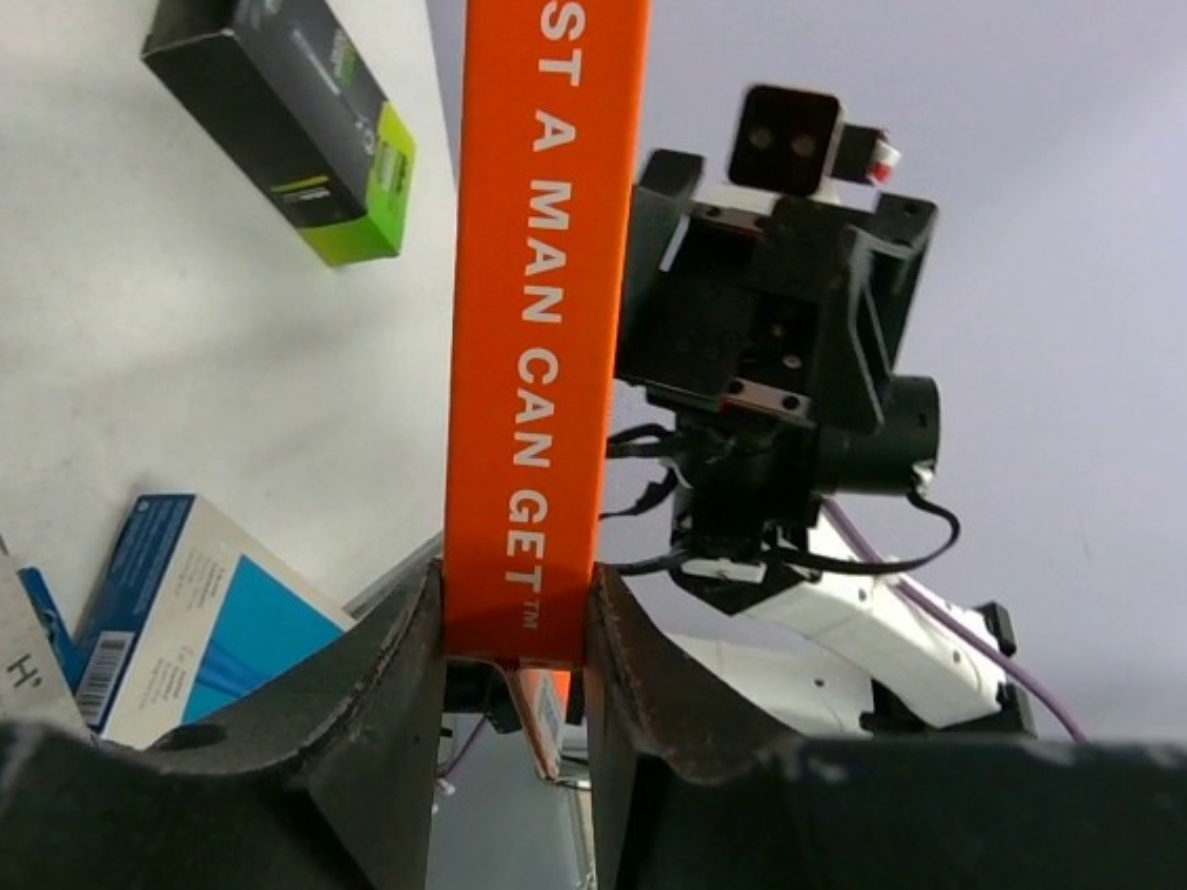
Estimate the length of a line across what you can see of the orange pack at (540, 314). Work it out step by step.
Actual span ≈ 2.4 cm
Edge pixels: (455, 310), (615, 319)
Apparent span = sqrt((615 - 455)^2 + (319 - 310)^2) = 160 px
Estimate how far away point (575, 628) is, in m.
0.136
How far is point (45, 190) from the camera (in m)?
0.356
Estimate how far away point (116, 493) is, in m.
0.384
